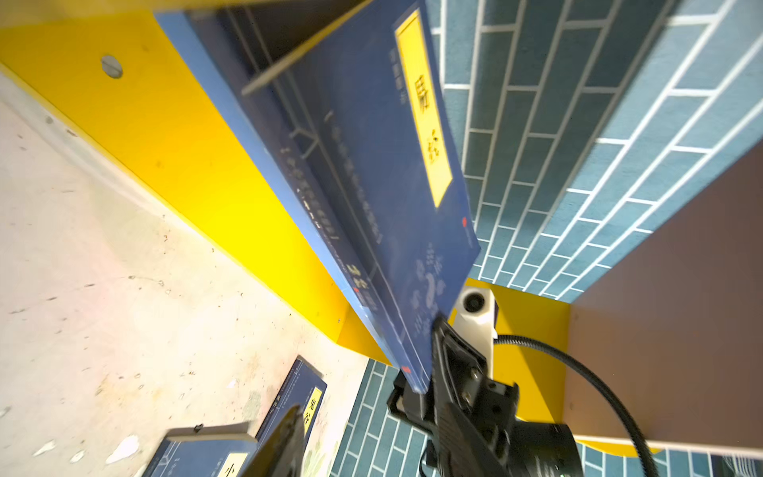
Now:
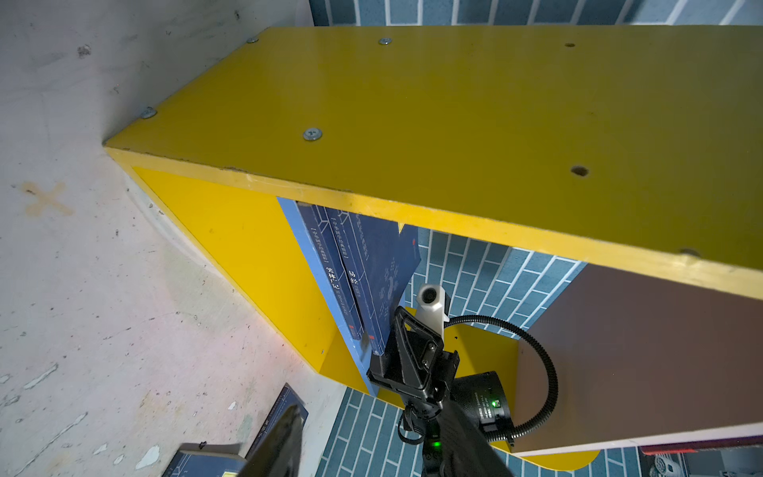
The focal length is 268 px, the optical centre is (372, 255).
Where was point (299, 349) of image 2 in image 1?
[311, 319]
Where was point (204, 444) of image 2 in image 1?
[200, 427]
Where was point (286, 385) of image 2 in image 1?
[299, 358]
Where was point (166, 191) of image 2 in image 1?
[60, 94]
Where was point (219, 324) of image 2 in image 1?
[198, 291]
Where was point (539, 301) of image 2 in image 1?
[596, 257]
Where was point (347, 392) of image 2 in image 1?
[370, 362]
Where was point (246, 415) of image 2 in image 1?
[252, 392]
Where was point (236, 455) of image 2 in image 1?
[244, 434]
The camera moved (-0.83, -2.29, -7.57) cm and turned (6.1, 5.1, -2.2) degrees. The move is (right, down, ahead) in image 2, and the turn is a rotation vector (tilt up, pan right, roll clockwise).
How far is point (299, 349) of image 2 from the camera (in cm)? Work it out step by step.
In image 1: (311, 319)
Lens distortion: small
Without the rotation = (311, 319) rotated by (-6.1, -5.1, 2.2) degrees = (280, 349)
Disparity in x = 280 − 299 = -19 px
Pixels from centre = 280 − 372 = -92 px
Depth = (focal length × move right − pixels from centre × move ahead) / disparity = (268 × (-0.83) − (-92) × (-7.57)) / (-19) = (-222.44 − 696.44) / (-19) = -918.88 / (-19) = 48.4 cm
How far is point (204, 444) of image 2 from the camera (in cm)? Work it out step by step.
In image 1: (200, 427)
Lens distortion: small, but non-square pixels can throw off triangulation
Depth by eye ≈ 32.1 cm
